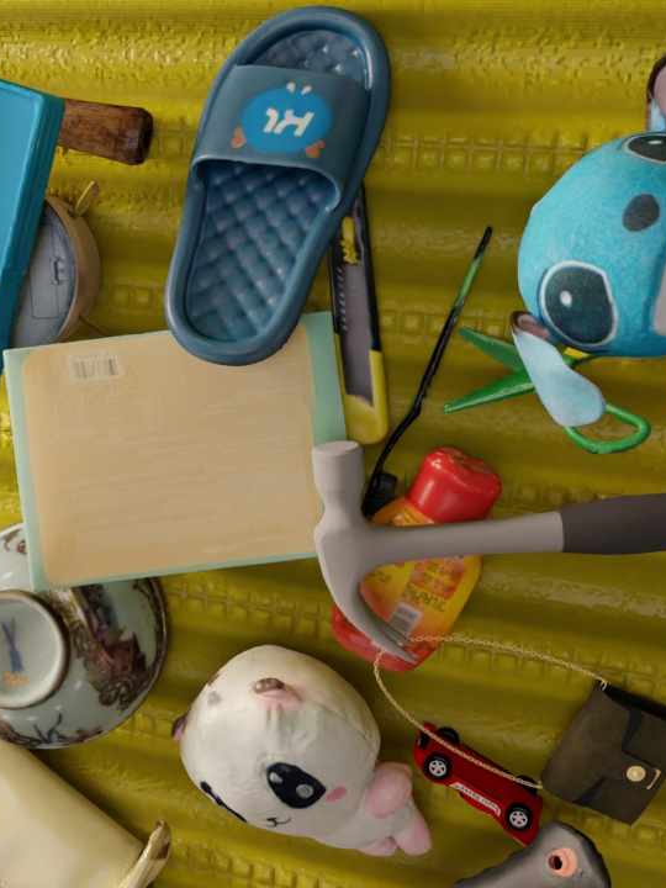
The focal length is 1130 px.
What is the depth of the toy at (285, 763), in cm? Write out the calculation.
Edge pixels: (205, 683), (424, 853)
Physical size ≈ 17.4 cm
Size in pixels = √((424 - 205)² + (853 - 683)²) = 277 px
Distance from the camera = focal length · physical size / size in pixels = 1130 · 17.4 / 277 = 71.0 cm
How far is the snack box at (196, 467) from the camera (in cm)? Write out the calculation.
Edge pixels: (14, 465), (346, 428)
Physical size ≈ 19.6 cm
Size in pixels = √((346 - 14)² + (465 - 428)²) = 334 px
Distance from the camera = focal length · physical size / size in pixels = 1130 · 19.6 / 334 = 66.3 cm
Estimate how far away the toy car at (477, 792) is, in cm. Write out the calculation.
Edge pixels: (417, 739), (539, 826)
Physical size ≈ 9.3 cm
Size in pixels = √((539 - 417)² + (826 - 739)²) = 150 px
Distance from the camera = focal length · physical size / size in pixels = 1130 · 9.3 / 150 = 70.1 cm
